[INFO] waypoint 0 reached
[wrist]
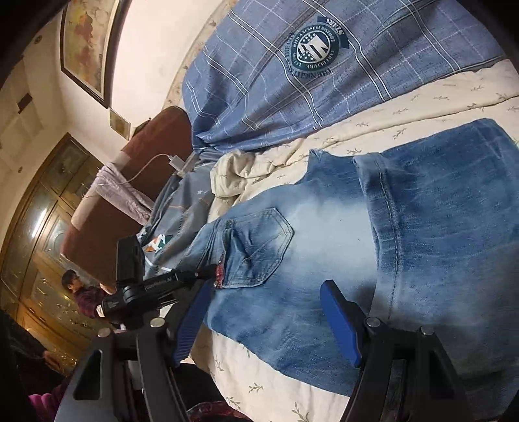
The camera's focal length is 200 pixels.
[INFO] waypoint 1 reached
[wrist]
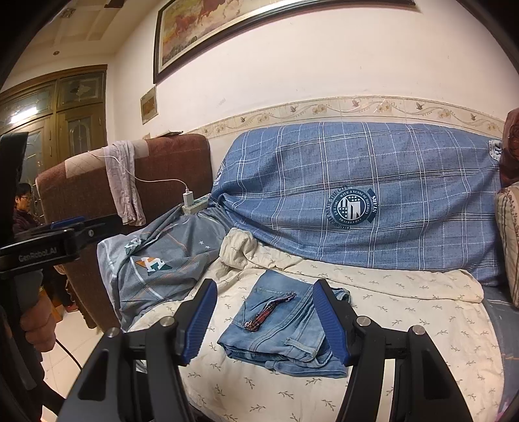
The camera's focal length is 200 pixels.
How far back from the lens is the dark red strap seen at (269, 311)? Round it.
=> 36 centimeters
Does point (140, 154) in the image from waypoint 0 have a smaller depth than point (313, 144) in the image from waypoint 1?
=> no
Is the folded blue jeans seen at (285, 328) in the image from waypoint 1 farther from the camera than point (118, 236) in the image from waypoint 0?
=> no
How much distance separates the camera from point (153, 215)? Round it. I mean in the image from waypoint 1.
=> 87 centimeters
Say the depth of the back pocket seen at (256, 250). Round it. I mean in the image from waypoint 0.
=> 23 centimeters
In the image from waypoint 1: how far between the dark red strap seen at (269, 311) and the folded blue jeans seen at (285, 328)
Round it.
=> 5 centimeters
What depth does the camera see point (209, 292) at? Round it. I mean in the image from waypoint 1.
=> 11 centimeters
